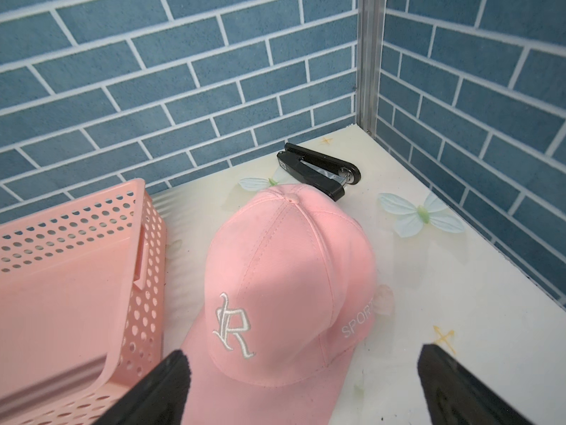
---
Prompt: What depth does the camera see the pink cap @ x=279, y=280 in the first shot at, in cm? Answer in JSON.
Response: {"value_cm": 18.2}

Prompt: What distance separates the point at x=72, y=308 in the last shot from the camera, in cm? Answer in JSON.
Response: {"value_cm": 33.6}

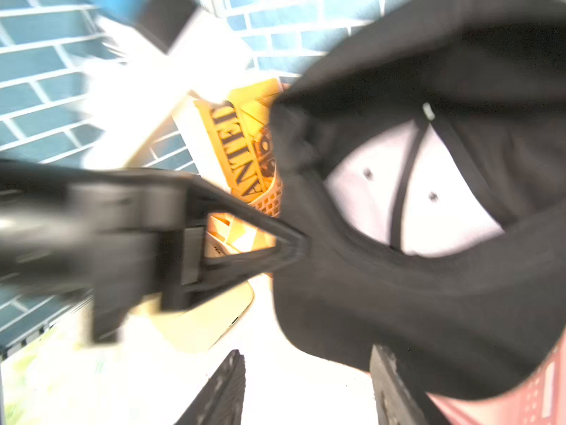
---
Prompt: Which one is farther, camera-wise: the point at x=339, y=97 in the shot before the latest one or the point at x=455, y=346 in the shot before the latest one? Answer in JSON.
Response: {"value": "point at x=339, y=97 in the shot before the latest one"}

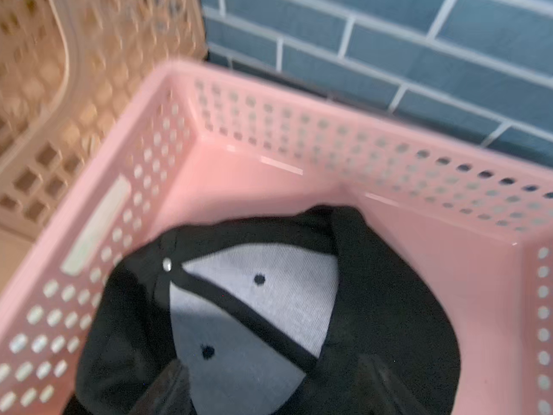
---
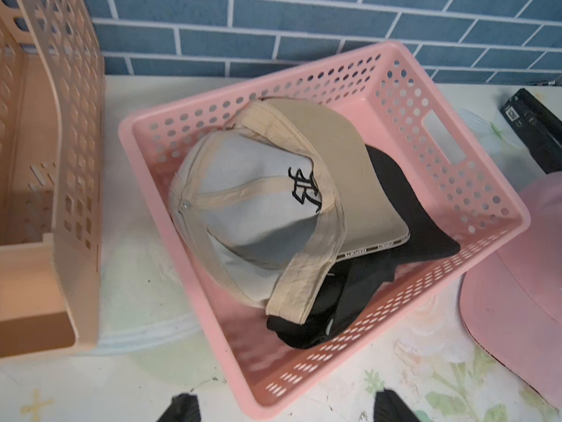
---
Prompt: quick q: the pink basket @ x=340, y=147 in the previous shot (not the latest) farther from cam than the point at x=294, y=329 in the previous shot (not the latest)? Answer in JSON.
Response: {"value": true}

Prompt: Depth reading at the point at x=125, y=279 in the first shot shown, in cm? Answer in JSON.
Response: {"value_cm": 24.2}

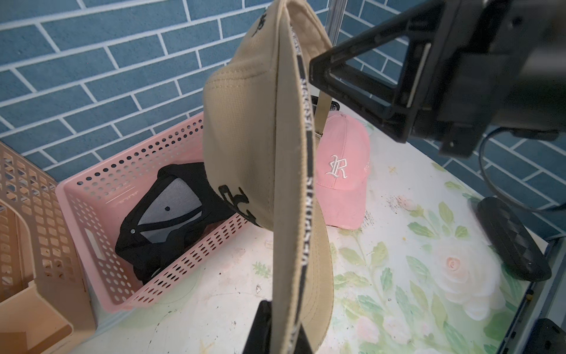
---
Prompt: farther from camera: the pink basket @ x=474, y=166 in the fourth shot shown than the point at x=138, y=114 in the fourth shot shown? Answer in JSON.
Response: {"value": true}

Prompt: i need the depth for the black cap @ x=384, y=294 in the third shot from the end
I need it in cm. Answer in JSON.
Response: {"value_cm": 21.9}

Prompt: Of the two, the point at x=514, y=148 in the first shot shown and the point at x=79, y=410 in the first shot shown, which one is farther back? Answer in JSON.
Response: {"value": "point at x=514, y=148 in the first shot shown"}

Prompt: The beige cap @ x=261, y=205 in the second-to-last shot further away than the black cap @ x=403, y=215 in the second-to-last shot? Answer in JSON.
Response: {"value": false}

